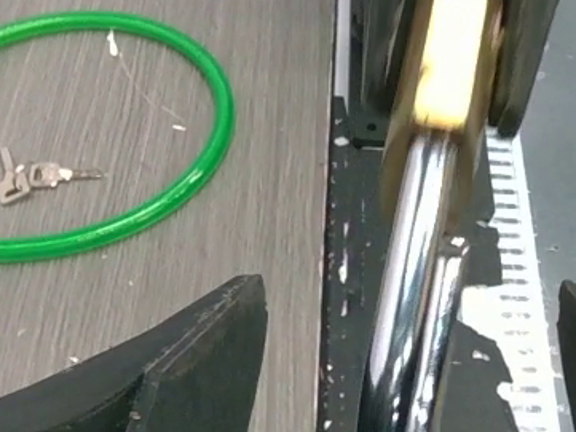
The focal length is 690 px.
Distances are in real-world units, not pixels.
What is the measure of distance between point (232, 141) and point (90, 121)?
0.090 meters

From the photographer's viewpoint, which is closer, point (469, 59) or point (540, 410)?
point (469, 59)

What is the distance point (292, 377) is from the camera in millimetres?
379

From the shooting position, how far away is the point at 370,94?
132mm

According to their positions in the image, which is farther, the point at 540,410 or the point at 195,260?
the point at 195,260

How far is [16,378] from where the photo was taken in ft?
1.265

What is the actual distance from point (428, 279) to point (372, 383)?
16 millimetres

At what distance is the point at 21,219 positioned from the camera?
0.434m

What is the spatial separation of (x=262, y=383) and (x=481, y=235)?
0.157m

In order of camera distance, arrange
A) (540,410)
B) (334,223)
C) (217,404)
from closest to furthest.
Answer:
(217,404)
(540,410)
(334,223)

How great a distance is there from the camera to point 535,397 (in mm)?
364

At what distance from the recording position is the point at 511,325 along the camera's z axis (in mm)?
386

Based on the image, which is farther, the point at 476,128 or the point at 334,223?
the point at 334,223

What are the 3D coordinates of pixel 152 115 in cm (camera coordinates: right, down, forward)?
(-8.5, -6.5, 47.1)

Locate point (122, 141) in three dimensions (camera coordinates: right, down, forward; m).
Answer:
(-0.101, -0.047, 0.461)

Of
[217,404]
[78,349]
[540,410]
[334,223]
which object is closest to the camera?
[217,404]

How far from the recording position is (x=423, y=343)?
0.302ft

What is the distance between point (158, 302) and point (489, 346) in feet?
0.614

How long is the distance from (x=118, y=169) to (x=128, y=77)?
0.075 metres

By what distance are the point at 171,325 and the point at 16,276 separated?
0.324 metres

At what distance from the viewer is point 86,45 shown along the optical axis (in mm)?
502

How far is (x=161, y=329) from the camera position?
11.6 cm

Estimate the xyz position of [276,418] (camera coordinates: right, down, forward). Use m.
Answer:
(-0.004, 0.106, 0.368)
